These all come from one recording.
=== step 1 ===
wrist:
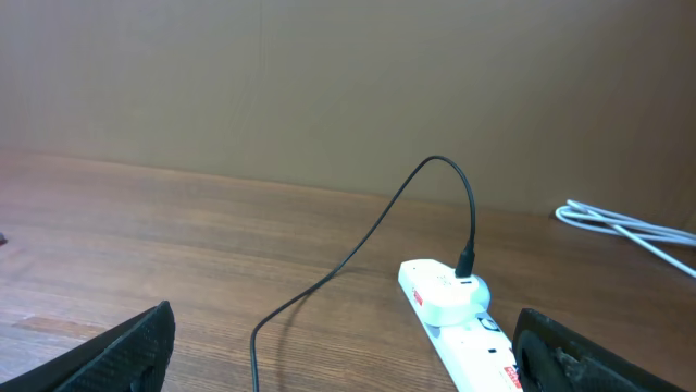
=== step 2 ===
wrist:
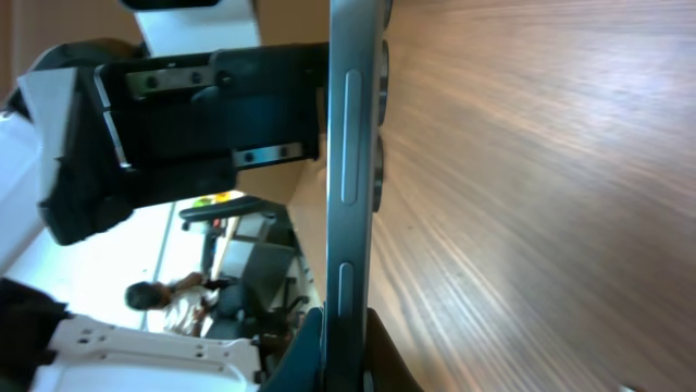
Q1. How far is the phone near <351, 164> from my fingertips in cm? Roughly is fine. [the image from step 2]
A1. around 5 cm

